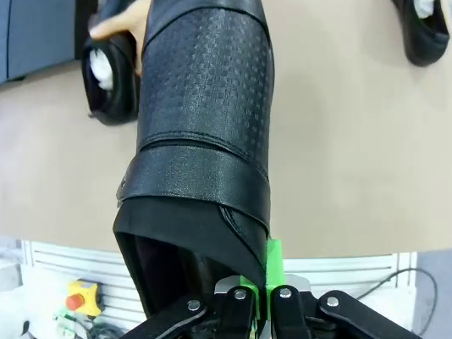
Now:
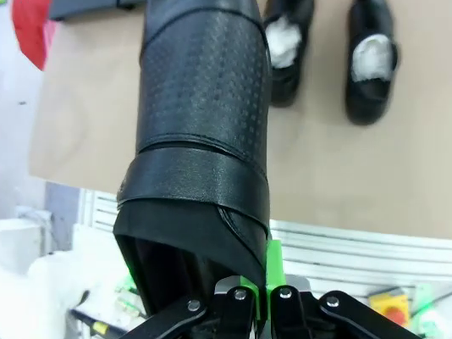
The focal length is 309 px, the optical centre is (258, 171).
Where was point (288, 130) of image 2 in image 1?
hidden
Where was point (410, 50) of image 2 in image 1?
hidden
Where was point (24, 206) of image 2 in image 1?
[0, 247]
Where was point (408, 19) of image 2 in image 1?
hidden
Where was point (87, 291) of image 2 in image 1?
[27, 322]
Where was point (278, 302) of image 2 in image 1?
on the gripper
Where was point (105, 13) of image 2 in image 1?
[7, 82]
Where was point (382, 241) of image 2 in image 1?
hidden
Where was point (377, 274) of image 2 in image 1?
hidden
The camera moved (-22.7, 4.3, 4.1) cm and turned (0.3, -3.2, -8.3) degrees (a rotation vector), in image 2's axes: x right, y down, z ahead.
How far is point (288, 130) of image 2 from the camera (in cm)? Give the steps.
Same point in image 1: hidden, so can't triangulate
Estimated depth ≈ 49.9 cm
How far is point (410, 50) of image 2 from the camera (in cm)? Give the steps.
Same point in image 1: hidden, so can't triangulate
Estimated depth ≈ 47.4 cm
